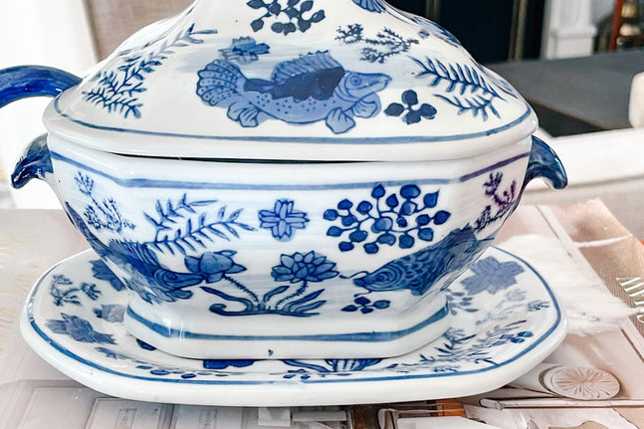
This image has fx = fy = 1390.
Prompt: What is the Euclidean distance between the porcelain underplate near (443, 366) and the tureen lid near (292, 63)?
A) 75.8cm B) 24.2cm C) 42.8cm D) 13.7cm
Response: D) 13.7cm

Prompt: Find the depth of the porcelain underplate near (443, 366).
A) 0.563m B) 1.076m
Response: A) 0.563m

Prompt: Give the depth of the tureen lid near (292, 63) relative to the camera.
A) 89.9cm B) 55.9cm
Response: B) 55.9cm

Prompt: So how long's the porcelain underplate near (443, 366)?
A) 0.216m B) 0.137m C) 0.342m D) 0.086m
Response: A) 0.216m

